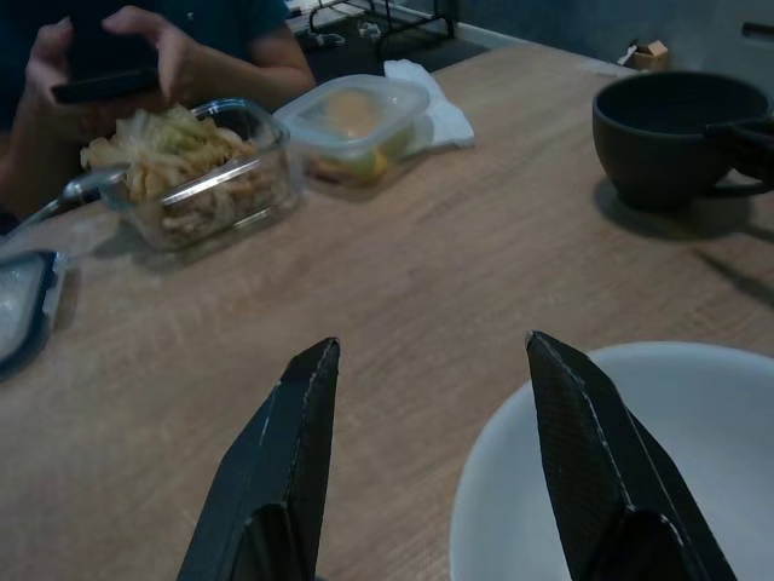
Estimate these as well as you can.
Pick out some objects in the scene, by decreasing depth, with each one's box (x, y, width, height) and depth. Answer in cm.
white paper napkin: [385, 59, 89, 89]; 44.5 cm
container lid: [276, 75, 153, 79]; 43.9 cm
clear plastic container: [276, 75, 156, 114]; 40.9 cm
glass food container: [67, 99, 234, 152]; 39.1 cm
container lid: [0, 251, 64, 128]; 37.2 cm

